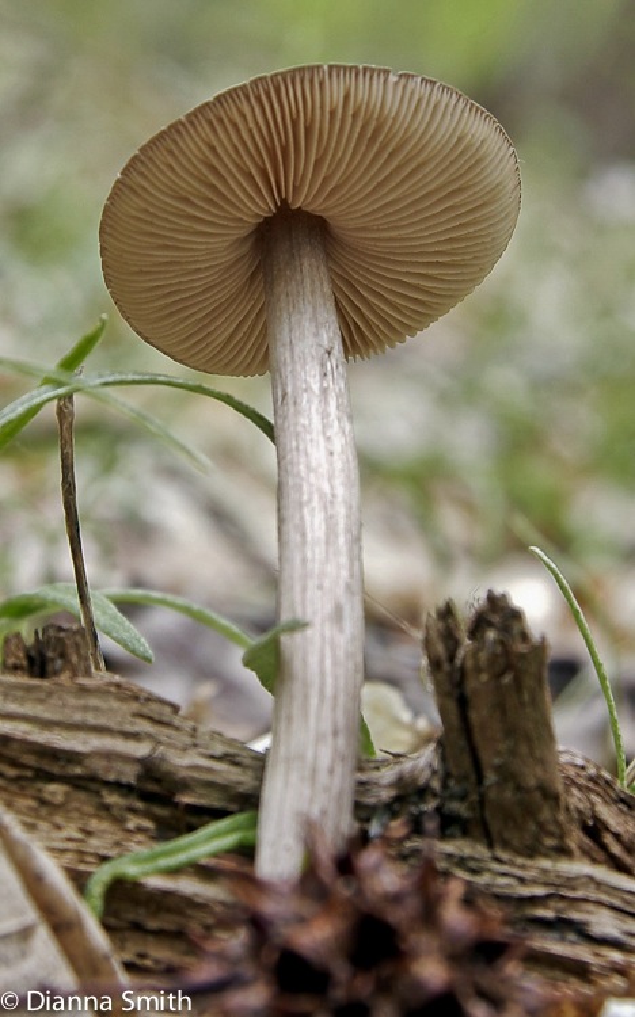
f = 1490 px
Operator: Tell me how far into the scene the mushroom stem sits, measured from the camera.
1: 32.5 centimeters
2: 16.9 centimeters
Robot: 2
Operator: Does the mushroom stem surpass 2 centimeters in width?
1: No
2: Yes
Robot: 1
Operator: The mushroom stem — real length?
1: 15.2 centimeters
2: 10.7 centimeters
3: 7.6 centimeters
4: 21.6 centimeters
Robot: 3
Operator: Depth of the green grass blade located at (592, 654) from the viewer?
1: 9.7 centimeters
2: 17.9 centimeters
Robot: 2
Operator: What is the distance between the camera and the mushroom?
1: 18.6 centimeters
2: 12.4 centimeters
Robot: 1
